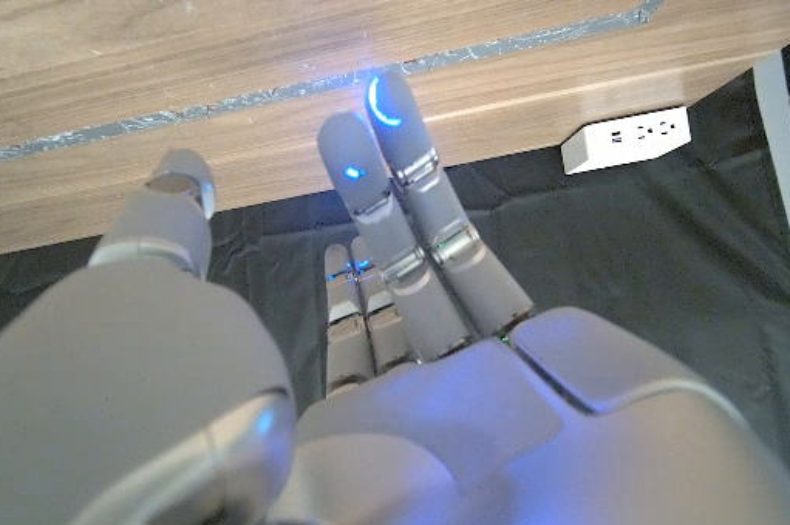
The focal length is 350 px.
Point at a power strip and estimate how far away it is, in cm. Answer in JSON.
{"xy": [629, 139], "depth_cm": 45.9}
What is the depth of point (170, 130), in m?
0.30
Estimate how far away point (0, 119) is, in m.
0.25
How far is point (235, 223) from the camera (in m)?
0.55
